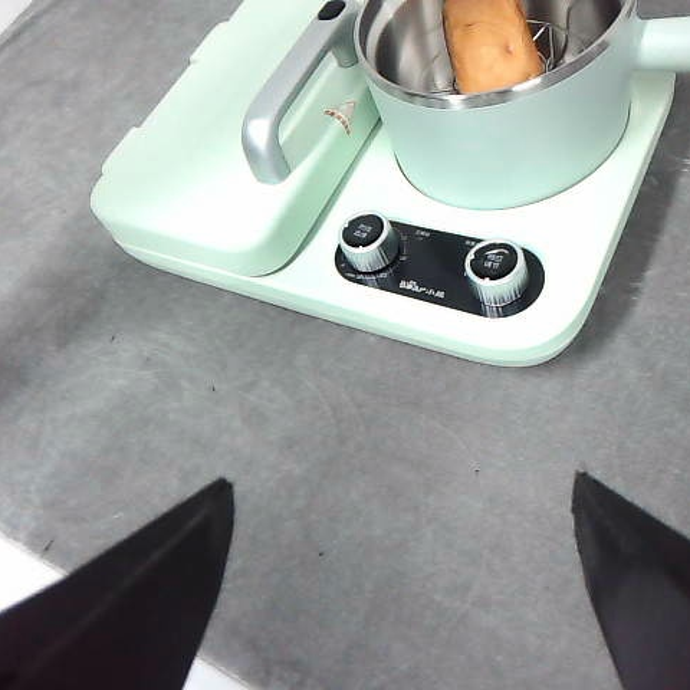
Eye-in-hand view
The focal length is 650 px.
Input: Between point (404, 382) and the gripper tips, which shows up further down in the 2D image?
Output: The gripper tips are further down in the 2D image.
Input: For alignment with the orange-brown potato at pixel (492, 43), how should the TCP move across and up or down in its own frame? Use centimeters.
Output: The alignment correction needed for the orange-brown potato at pixel (492, 43) in gripper coordinates is 5.1 centimeters right and 9.6 centimeters up.
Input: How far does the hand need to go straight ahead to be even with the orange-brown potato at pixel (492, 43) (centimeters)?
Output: Measured along the approach axis, the fingertips are short of the orange-brown potato at pixel (492, 43) by 28.9 centimeters.
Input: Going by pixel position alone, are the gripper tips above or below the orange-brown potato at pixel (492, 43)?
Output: In the camera image, the gripper tips are below the orange-brown potato at pixel (492, 43).
